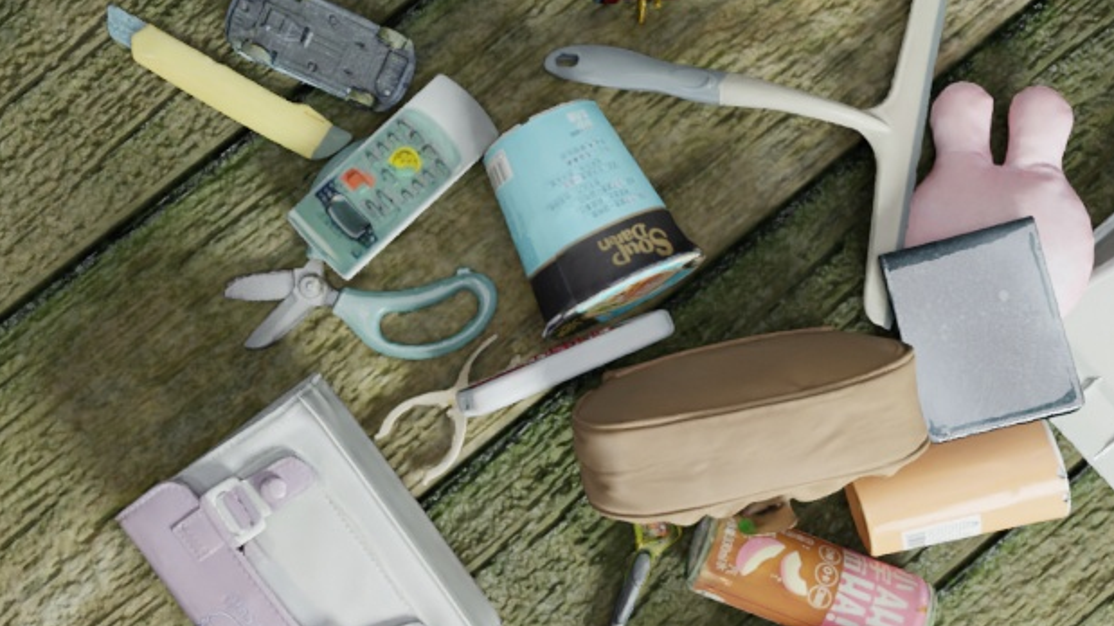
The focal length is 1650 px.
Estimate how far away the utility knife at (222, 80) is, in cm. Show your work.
Edges: (107, 28), (339, 150)
Actual size parallel to the image plane ≈ 16.4 cm
Size in the image = √((339 − 107)² + (150 − 28)²) = 262 px
Depth = focal length × actual size / size in the image = 1650 × 16.4 / 262 = 103.3 cm
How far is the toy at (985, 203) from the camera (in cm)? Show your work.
Edges: (1058, 92), (1059, 310)
Actual size parallel to the image plane ≈ 13.7 cm
Size in the image = √((1059 − 1058)² + (310 − 92)²) = 218 px
Depth = focal length × actual size / size in the image = 1650 × 13.7 / 218 = 103.7 cm
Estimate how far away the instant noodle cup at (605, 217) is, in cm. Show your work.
Edges: (555, 105), (627, 313)
Actual size parallel to the image plane ≈ 13.4 cm
Size in the image = √((627 − 555)² + (313 − 105)²) = 220 px
Depth = focal length × actual size / size in the image = 1650 × 13.4 / 220 = 100.5 cm
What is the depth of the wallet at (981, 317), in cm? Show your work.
Edges: (955, 236), (1011, 426)
Actual size parallel to the image plane ≈ 11.9 cm
Size in the image = √((1011 − 955)² + (426 − 236)²) = 198 px
Depth = focal length × actual size / size in the image = 1650 × 11.9 / 198 = 99.2 cm
